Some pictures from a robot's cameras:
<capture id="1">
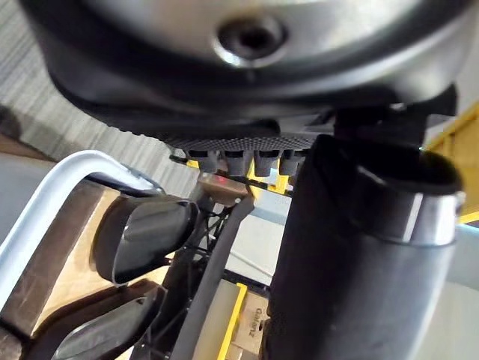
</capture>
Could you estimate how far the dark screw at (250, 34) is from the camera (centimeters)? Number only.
4.0
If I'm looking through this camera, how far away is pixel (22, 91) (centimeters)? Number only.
63.4
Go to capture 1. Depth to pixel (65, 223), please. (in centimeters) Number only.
33.9
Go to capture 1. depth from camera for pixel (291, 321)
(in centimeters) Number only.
6.3
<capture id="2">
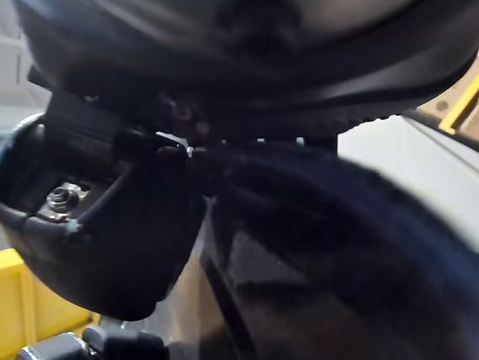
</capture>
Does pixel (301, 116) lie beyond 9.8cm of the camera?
No.
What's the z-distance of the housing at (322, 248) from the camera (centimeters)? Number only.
8.5
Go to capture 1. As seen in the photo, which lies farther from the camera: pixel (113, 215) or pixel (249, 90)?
pixel (113, 215)
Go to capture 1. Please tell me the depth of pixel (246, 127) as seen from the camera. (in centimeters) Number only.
6.2
